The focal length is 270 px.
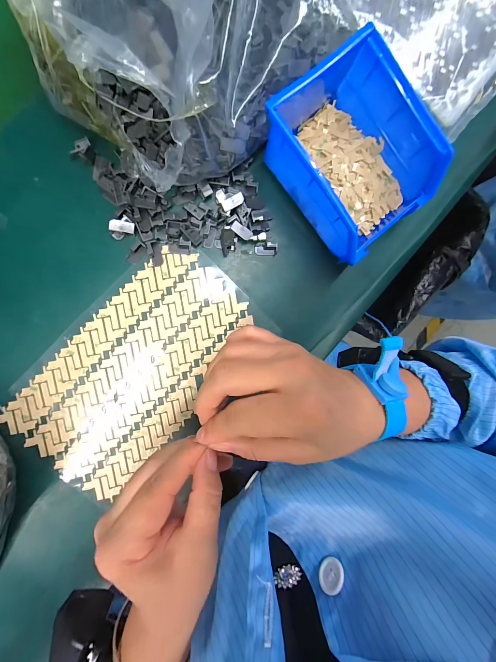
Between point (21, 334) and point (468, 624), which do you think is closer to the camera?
point (468, 624)

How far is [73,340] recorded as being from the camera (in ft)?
0.827

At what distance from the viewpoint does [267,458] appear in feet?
0.535

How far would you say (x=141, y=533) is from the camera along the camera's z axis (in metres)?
0.144

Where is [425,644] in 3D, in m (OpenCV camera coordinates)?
(0.086, 0.151, 0.132)

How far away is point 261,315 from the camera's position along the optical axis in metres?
0.279

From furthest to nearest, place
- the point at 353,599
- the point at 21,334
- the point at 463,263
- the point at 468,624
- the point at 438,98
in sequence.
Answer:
1. the point at 463,263
2. the point at 438,98
3. the point at 21,334
4. the point at 353,599
5. the point at 468,624

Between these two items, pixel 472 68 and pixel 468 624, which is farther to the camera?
pixel 472 68

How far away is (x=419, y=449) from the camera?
7.95 inches

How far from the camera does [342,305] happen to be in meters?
0.286

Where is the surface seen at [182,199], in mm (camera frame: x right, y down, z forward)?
(-62, -124, 260)

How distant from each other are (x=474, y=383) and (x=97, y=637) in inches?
12.84

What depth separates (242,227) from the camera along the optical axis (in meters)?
0.260

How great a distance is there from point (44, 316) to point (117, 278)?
0.073m

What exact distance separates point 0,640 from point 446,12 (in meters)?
0.754

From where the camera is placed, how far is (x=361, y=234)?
27.4 cm

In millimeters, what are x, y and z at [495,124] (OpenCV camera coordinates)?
(277, -230, 307)

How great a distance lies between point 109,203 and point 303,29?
0.695ft

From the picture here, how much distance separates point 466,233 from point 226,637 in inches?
23.59

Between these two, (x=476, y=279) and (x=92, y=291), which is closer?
(x=92, y=291)

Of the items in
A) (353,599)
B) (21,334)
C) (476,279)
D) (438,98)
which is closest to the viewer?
(353,599)

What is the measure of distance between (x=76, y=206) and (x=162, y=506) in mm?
258

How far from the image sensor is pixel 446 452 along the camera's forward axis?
0.192 metres
